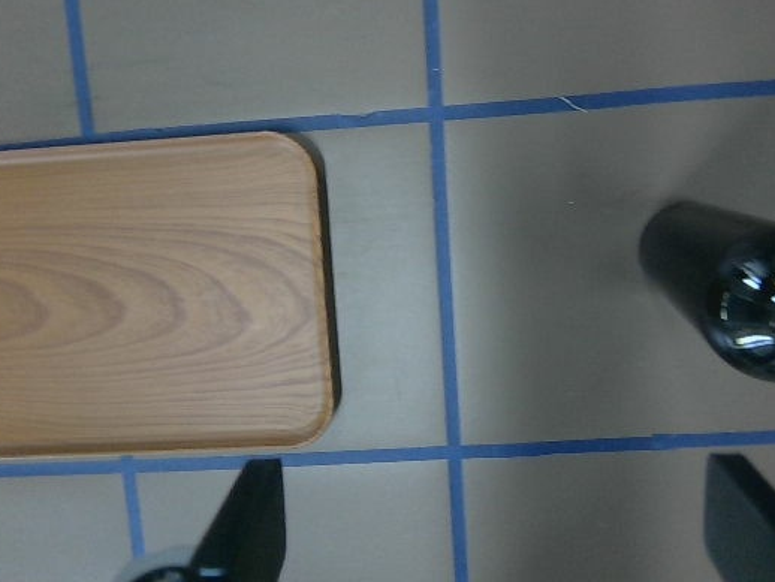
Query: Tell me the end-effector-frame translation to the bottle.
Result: right by 13.2 centimetres; up by 1.3 centimetres; forward by 13.9 centimetres
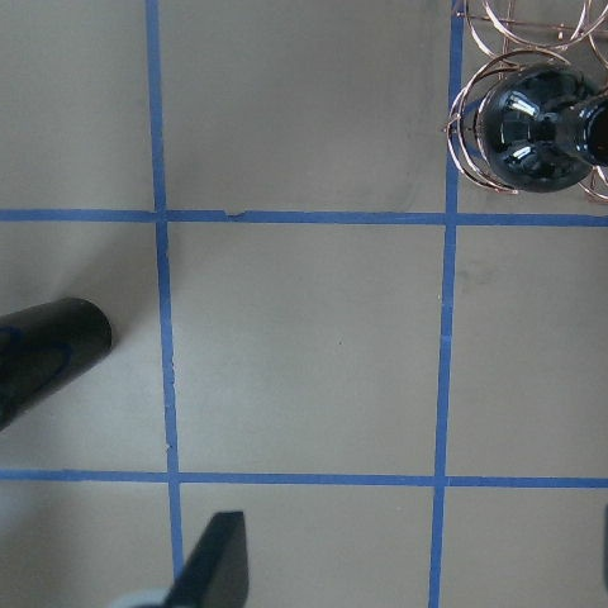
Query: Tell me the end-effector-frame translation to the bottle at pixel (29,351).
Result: left by 25.0 centimetres; up by 0.4 centimetres; forward by 24.1 centimetres
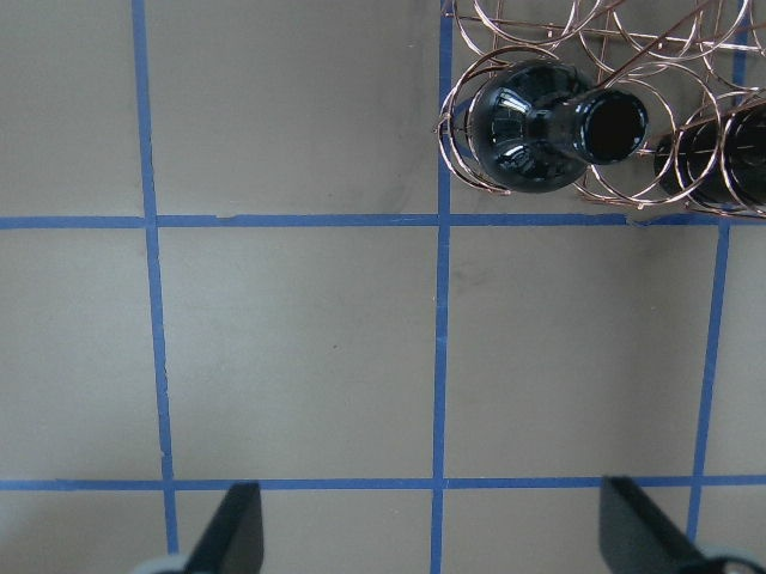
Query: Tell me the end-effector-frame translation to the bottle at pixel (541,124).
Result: right by 6.0 centimetres; up by 12.5 centimetres; forward by 10.9 centimetres
